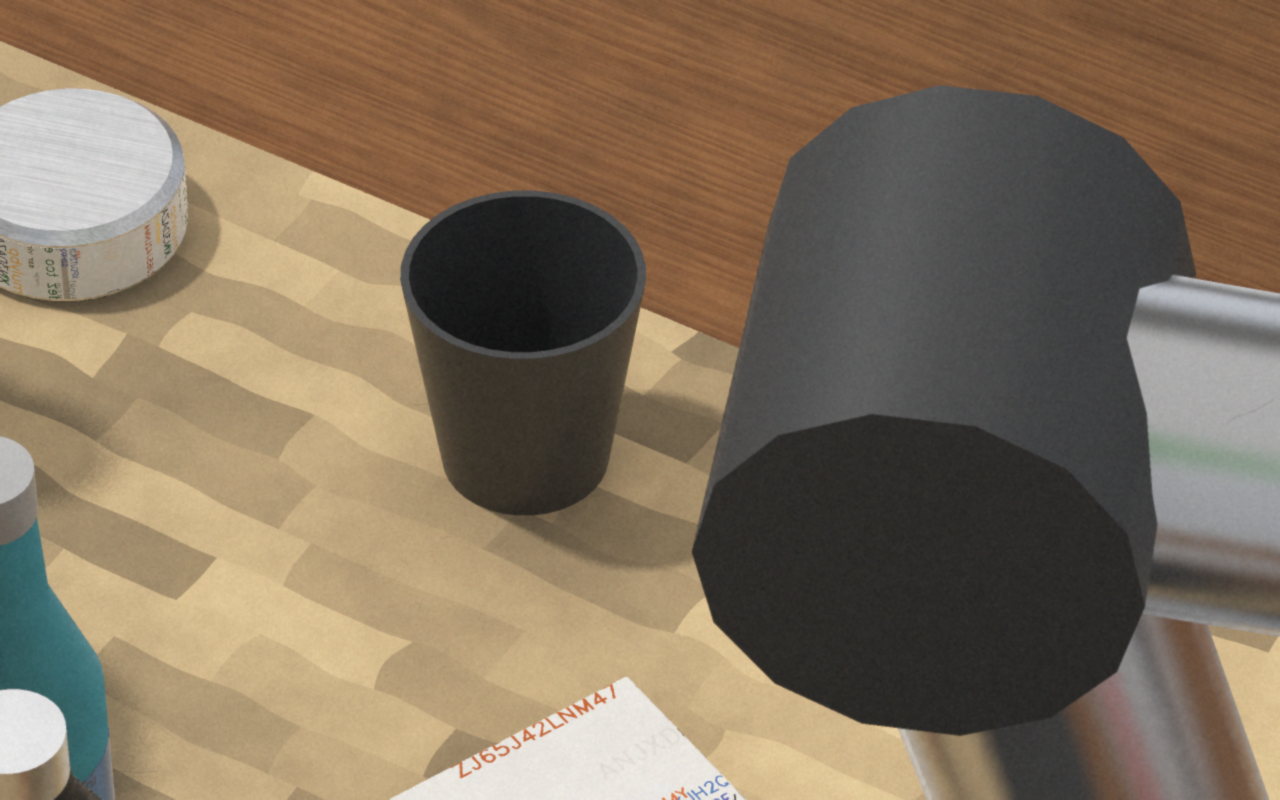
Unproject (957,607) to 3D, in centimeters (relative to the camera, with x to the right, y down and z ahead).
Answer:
(7.6, 5.0, 138.0)

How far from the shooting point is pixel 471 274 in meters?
2.006

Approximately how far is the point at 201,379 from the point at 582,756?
0.243 meters

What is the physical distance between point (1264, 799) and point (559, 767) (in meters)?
0.431

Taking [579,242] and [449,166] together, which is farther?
[449,166]

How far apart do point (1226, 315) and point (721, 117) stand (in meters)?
1.828

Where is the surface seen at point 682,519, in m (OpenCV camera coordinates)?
(0.015, 0.042, 2.005)

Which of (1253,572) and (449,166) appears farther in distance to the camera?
(449,166)

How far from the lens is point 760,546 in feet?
4.518

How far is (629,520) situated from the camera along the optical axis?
2004 mm

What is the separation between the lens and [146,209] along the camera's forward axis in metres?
2.068

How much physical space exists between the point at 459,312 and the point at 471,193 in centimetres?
116.9

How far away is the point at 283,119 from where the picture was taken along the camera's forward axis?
10.562 feet

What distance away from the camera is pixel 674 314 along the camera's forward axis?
3.108 m

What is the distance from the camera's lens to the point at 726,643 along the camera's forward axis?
1963mm

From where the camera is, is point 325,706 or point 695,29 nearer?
point 325,706

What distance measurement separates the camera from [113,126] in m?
2.098
